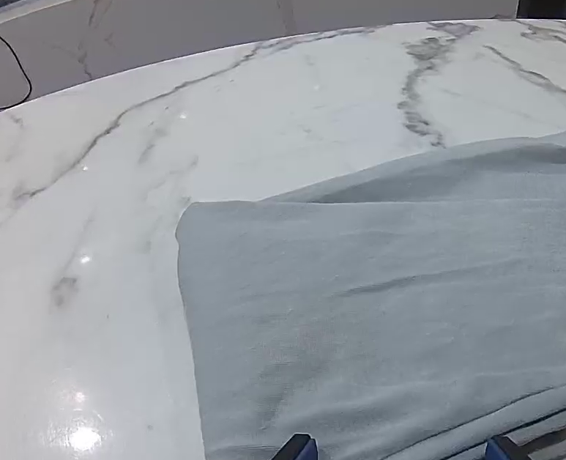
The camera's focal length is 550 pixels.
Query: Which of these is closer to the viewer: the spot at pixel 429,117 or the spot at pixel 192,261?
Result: The spot at pixel 192,261.
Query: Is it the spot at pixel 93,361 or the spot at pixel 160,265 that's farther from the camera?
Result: The spot at pixel 160,265.
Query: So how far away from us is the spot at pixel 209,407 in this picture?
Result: 6.7 inches.
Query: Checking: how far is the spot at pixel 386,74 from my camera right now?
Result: 16.1 inches.
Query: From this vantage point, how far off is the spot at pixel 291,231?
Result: 8.9 inches.
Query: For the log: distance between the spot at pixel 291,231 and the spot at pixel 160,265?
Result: 2.7 inches.
